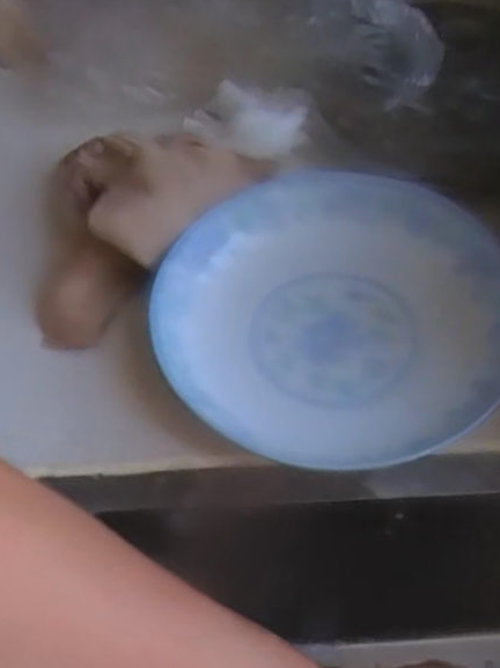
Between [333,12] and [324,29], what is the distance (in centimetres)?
1.1

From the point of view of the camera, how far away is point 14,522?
0.28 m

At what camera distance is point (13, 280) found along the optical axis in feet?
1.42

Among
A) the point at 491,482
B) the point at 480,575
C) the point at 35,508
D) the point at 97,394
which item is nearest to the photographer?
the point at 35,508

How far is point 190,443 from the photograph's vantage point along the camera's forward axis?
0.37m

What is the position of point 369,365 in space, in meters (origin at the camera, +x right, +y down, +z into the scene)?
(0.059, 0.016, 0.375)

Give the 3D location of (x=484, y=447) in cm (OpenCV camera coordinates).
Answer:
(11.3, 5.5, 36.0)

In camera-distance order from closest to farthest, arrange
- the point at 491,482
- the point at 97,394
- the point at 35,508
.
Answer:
the point at 35,508
the point at 491,482
the point at 97,394

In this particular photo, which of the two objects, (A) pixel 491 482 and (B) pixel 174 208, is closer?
(A) pixel 491 482

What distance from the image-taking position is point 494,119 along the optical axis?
1.513 ft

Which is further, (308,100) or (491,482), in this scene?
(308,100)

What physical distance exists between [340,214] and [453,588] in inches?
9.12

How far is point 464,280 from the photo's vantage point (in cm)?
39.0

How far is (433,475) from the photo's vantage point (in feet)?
1.15

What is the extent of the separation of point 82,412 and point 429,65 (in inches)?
10.68

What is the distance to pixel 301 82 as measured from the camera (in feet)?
1.55

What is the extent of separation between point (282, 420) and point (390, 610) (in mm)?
186

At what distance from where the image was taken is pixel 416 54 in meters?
0.44

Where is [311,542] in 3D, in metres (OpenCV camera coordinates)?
(0.036, 0.120, 0.433)

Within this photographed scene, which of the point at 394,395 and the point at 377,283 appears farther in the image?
the point at 377,283

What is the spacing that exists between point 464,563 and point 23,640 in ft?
0.86

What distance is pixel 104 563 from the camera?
0.28 metres

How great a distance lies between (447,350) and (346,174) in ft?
0.37
